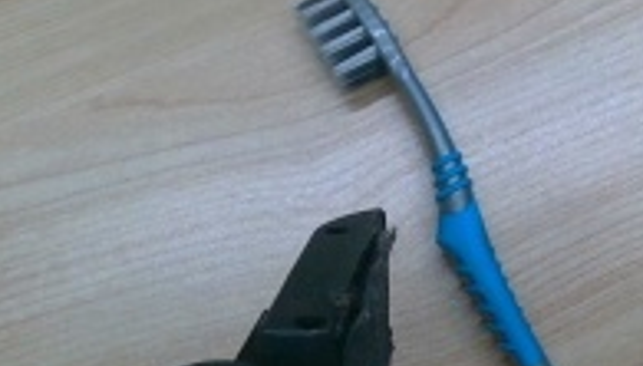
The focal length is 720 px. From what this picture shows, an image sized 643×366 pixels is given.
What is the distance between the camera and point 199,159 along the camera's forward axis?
0.181 metres

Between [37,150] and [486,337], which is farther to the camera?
[37,150]

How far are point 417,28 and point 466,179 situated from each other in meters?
0.047

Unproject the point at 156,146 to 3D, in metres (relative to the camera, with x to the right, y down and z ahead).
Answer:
(-0.038, -0.008, 0.184)

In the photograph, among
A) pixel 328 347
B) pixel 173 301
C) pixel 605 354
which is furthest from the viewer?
pixel 173 301

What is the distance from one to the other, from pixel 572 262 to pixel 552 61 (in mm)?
52

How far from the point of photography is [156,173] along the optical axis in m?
0.181

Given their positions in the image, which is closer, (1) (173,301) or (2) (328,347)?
(2) (328,347)

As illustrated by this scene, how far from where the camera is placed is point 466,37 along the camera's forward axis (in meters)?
0.179

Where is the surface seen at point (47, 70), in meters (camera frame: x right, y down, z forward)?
(-0.067, -0.028, 0.196)

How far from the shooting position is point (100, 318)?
0.563ft

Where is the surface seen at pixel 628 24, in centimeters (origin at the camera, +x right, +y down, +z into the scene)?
(7.7, -4.0, 17.3)

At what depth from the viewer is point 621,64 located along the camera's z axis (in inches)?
6.68

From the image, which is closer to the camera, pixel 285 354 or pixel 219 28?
pixel 285 354

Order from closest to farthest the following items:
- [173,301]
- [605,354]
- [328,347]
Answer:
[328,347] → [605,354] → [173,301]

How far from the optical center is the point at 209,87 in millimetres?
187

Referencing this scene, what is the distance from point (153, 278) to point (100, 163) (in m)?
0.032

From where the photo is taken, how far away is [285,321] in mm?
77

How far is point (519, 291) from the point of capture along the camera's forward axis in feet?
0.511

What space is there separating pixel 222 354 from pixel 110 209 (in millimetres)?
45

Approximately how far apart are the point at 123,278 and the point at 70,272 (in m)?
0.013

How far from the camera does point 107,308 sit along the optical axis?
0.564 ft

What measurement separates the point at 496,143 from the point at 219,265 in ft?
0.232
